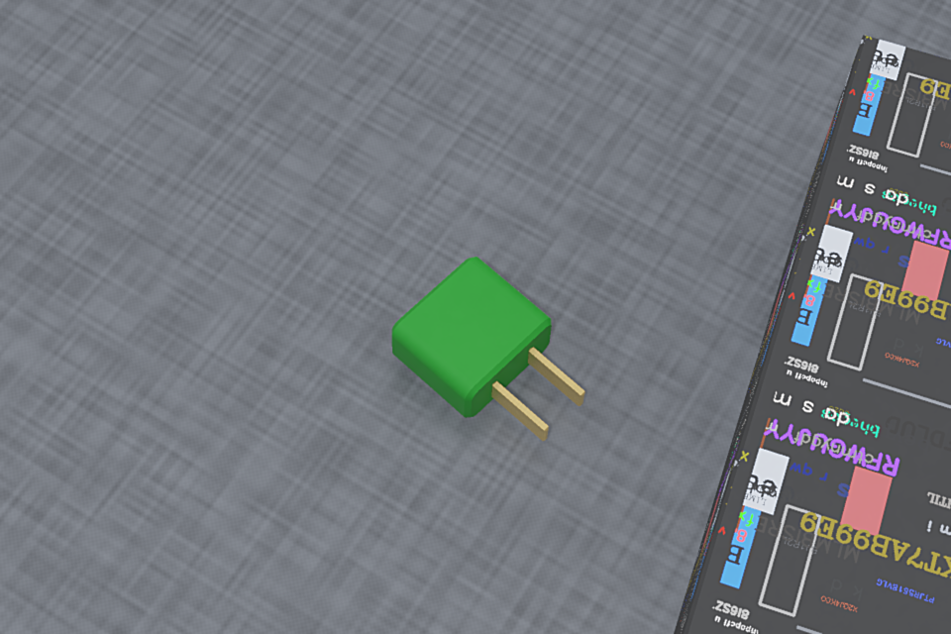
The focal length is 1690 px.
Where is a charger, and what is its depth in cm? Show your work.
Pixel: (478, 343)
Opposite edges: (451, 405), (538, 308)
Size in pixels = √((538 − 451)² + (405 − 308)²) = 130 px
True size ≈ 3.1 cm
Distance = focal length × true size ÷ size in pixels = 1690 × 3.1 ÷ 130 = 40.3 cm
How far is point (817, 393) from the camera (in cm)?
34.6
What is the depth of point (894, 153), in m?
0.374
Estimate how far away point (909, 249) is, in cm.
36.3
